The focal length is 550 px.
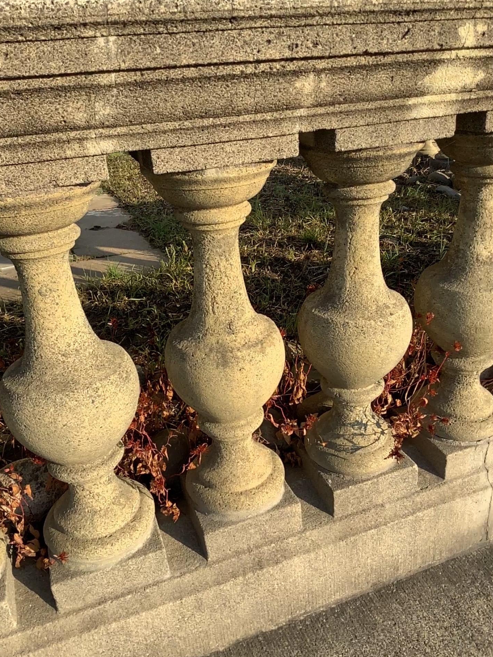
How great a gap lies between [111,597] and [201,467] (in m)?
0.26

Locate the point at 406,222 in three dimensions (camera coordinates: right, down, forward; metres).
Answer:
(0.68, -0.45, 2.34)

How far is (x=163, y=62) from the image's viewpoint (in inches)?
22.8

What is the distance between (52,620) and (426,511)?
2.38ft

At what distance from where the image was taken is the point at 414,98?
741 mm

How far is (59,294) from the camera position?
29.9 inches

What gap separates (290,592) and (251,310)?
0.55 metres

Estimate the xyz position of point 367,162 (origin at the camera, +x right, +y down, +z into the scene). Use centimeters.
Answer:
(18, -25, 82)

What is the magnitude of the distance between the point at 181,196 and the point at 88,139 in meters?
0.17

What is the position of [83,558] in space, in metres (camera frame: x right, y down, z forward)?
(-0.27, 0.38, 0.90)

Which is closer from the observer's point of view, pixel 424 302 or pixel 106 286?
pixel 424 302

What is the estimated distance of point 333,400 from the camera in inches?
42.7

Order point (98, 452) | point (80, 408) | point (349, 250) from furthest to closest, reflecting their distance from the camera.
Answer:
point (349, 250), point (98, 452), point (80, 408)

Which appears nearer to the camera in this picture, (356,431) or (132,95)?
(132,95)

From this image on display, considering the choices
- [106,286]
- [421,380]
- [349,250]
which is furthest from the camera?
[106,286]

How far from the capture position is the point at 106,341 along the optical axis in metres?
1.13

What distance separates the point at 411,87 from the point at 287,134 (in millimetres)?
176

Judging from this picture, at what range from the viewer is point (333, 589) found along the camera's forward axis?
1.10 meters

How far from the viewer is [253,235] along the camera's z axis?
2268mm

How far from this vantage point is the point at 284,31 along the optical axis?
59 centimetres

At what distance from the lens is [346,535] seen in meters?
1.06

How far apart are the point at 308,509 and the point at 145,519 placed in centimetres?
31

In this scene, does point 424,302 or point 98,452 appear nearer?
point 98,452
